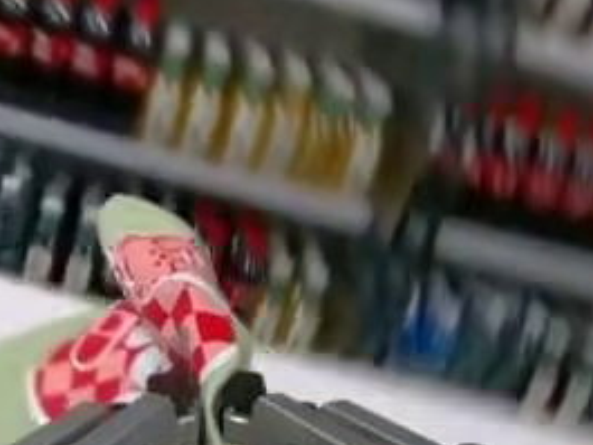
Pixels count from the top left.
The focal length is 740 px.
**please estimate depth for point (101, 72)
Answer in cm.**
121.3 centimetres

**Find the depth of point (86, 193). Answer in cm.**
139.0 centimetres

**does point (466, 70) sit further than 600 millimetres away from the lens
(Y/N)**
Y

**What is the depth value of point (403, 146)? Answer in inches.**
51.8 inches

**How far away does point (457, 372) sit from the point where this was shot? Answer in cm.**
150.3 centimetres

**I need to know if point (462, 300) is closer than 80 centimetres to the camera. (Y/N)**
N

